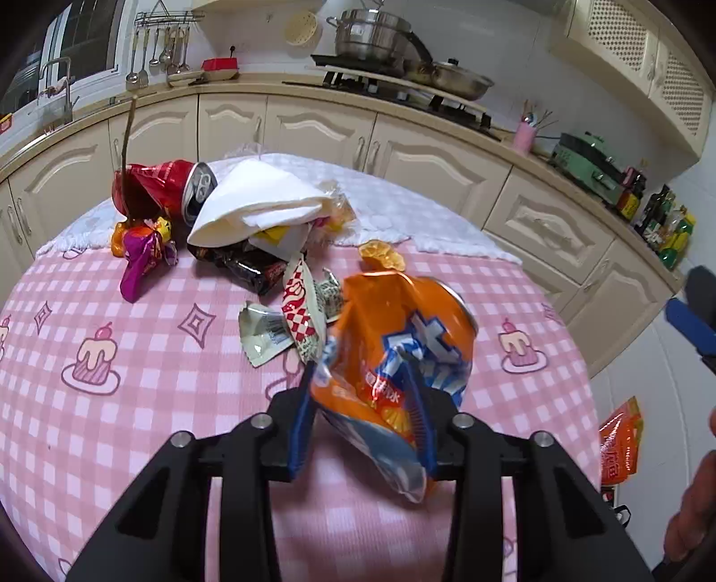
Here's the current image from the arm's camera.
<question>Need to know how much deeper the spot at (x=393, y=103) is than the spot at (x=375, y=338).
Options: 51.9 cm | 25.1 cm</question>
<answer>51.9 cm</answer>
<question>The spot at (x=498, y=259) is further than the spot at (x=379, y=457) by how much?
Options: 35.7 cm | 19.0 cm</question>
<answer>19.0 cm</answer>
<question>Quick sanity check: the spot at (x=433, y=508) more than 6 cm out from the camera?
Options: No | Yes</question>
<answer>Yes</answer>
